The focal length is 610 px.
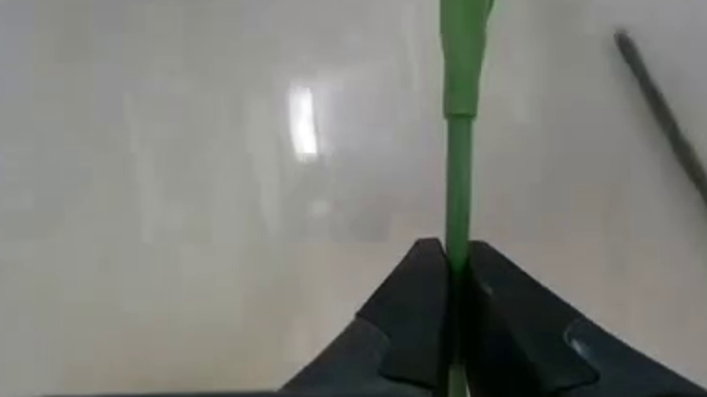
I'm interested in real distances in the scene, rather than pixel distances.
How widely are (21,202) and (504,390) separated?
0.208m

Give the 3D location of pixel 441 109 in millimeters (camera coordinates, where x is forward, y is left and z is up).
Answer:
(198, -29, 30)

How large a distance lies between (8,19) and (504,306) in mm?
214

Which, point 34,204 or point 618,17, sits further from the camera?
point 34,204

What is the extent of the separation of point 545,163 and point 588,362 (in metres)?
0.140

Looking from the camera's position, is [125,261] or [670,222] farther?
[125,261]

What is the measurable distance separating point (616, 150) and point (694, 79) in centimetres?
3.3

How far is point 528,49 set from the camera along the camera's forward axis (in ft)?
0.624

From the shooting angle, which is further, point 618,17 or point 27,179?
point 27,179

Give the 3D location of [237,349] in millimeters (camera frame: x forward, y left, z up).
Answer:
(221, 41, -53)

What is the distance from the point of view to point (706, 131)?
7.23 inches

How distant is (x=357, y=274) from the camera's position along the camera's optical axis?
0.210m

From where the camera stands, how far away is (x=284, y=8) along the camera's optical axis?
0.662ft

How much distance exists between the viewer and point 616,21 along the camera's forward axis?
0.184 meters

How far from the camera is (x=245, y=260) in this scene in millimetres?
216

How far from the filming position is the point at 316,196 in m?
0.209

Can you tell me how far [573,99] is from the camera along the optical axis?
0.623 ft
